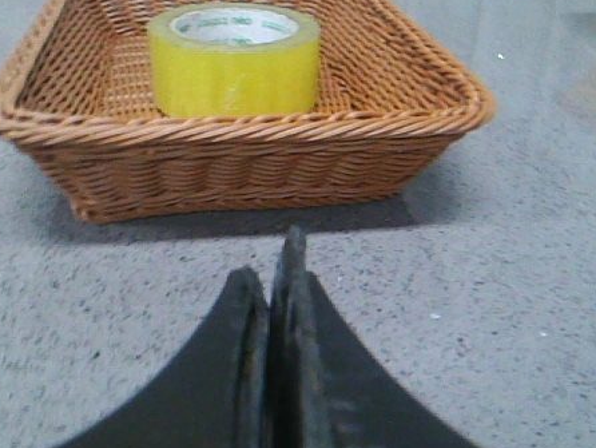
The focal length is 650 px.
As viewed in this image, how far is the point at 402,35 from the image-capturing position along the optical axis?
411 millimetres

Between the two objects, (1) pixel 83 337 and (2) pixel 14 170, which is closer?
(1) pixel 83 337

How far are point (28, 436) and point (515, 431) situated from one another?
6.52 inches

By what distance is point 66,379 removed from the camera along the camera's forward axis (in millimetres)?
247

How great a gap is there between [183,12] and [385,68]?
0.14 metres

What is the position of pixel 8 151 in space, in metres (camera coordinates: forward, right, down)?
(0.389, -0.174, -0.043)

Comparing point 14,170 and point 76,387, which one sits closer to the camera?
point 76,387

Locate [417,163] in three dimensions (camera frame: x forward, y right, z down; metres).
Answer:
(0.332, 0.061, -0.031)

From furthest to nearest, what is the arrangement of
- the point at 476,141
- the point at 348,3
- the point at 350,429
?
the point at 348,3 > the point at 476,141 > the point at 350,429

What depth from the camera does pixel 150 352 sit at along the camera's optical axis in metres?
0.26

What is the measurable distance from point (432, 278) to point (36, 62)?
23.8cm

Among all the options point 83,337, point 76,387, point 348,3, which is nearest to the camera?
point 76,387

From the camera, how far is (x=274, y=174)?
1.035ft

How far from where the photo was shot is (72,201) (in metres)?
0.32

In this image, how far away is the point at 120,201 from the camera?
0.32 meters

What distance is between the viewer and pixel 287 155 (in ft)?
0.99

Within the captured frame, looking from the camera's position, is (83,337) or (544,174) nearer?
(83,337)

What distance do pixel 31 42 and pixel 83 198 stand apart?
115 mm

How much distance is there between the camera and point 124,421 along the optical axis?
7.0cm

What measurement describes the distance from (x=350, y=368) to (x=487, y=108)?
250 millimetres

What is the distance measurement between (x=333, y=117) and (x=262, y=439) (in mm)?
219

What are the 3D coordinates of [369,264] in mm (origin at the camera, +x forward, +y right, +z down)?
(312, 34, 19)

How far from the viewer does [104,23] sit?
53.7 centimetres
